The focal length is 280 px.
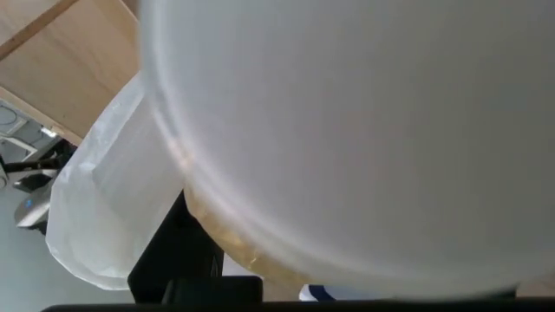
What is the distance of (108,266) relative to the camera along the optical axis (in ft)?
0.977

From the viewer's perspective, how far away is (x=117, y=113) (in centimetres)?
28.7

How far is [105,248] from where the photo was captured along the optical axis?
0.302 meters

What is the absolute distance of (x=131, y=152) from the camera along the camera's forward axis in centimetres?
30.7

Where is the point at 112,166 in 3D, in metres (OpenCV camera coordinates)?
(-0.174, 0.012, 0.300)

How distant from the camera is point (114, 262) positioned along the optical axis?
0.993 ft

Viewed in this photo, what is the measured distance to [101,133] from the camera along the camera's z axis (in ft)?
0.941

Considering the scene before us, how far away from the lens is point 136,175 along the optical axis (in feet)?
1.045

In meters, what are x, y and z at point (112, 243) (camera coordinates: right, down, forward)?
(-0.180, 0.097, 0.309)

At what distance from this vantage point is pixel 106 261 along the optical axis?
0.981 feet

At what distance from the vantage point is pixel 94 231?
298 mm

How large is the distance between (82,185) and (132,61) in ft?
1.374

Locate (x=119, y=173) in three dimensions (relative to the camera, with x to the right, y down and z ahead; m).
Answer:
(-0.171, 0.020, 0.307)

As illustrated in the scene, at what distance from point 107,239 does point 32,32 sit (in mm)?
444
